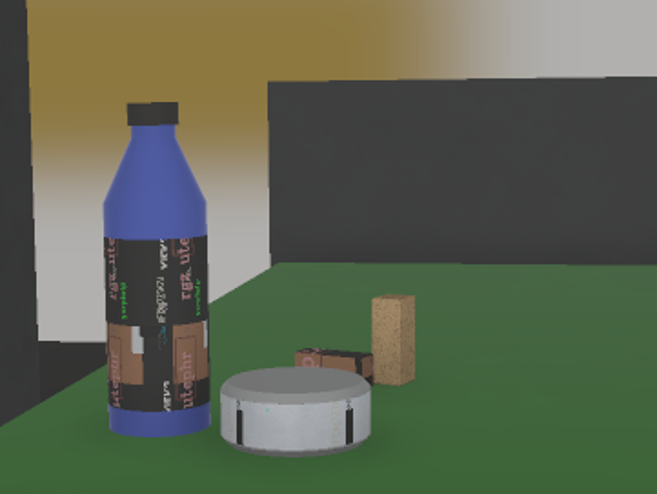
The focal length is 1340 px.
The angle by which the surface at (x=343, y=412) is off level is 90°.
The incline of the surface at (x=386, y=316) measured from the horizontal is 90°.
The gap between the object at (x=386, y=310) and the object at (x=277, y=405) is 12 cm.
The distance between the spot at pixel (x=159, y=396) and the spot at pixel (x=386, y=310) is 20 cm.
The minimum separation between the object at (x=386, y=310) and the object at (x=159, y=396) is 15 cm.
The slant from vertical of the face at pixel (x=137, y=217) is 0°.
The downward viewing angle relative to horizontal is 6°.
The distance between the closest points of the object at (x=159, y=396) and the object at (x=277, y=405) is 2 cm.
